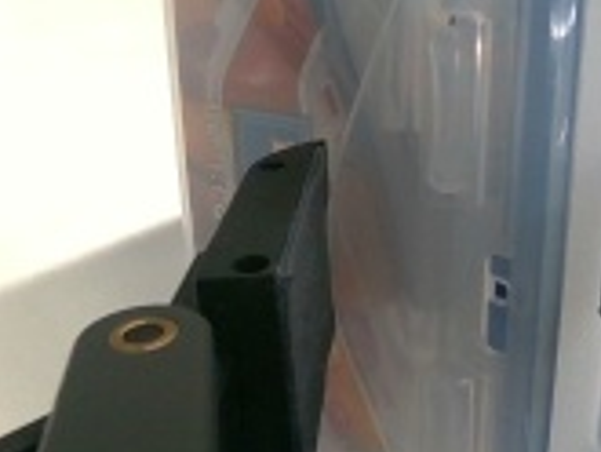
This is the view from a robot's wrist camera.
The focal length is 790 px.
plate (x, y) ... plate not found
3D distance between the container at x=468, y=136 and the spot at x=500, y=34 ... 18 mm
